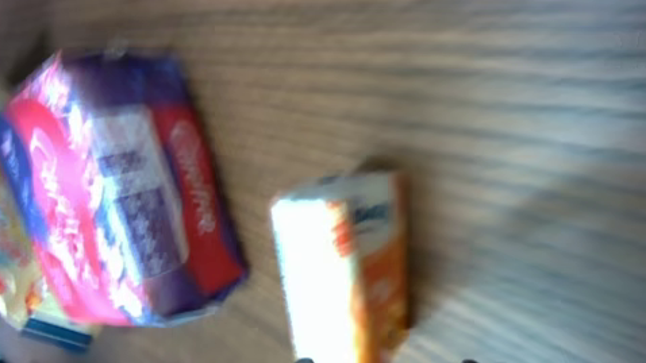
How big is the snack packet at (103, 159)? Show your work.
Physical size ≈ 12.3 cm
Opposite edges: (70, 58), (159, 325)
Size in the image = √((159 - 70)² + (325 - 58)²) = 281 px
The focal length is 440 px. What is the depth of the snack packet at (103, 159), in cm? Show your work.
Depth = focal length × physical size / size in the image = 440 × 12.3 / 281 = 19.3 cm
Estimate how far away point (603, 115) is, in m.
0.128
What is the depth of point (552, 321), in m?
0.157
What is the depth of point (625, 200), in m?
0.132
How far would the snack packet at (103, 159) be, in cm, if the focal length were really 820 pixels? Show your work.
Depth = focal length × physical size / size in the image = 820 × 12.3 / 281 = 35.9 cm
